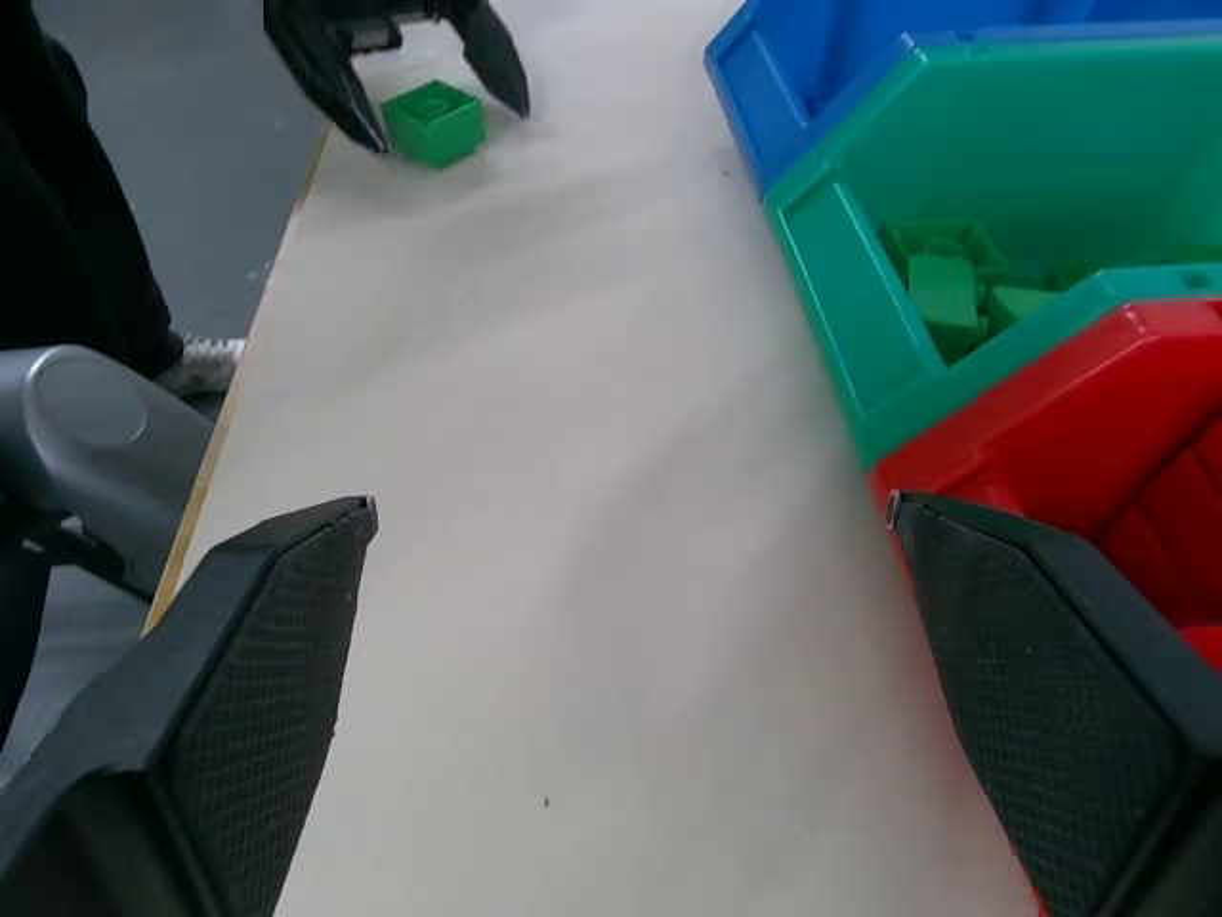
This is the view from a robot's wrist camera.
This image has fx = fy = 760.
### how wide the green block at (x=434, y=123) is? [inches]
1.7 inches

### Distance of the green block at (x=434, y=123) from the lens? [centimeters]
32.2 centimeters

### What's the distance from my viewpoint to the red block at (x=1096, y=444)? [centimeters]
17.0 centimeters

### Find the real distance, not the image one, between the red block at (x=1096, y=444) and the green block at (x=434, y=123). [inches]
10.9 inches

